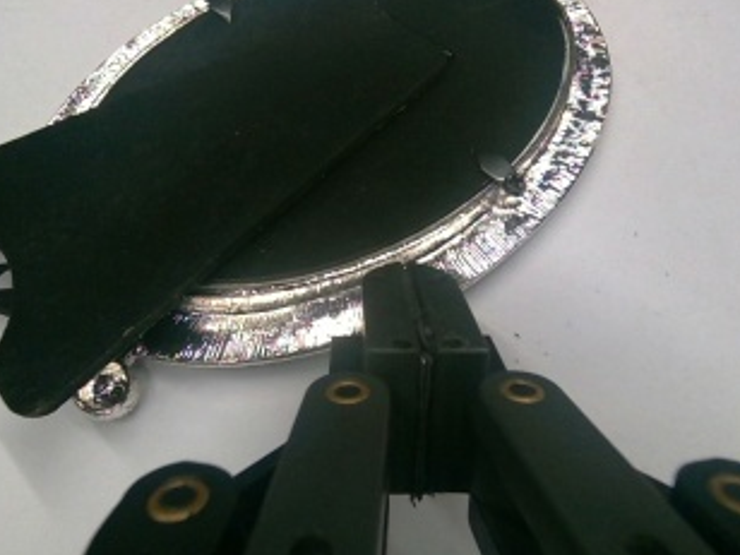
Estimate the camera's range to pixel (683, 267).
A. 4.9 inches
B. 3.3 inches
A
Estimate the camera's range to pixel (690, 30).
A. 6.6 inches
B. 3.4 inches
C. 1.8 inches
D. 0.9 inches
A
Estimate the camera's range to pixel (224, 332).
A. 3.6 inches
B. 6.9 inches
A
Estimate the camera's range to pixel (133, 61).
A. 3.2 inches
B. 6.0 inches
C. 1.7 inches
B
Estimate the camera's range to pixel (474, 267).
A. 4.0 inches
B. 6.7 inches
A
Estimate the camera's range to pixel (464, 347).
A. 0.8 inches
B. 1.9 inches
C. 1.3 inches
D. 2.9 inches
D
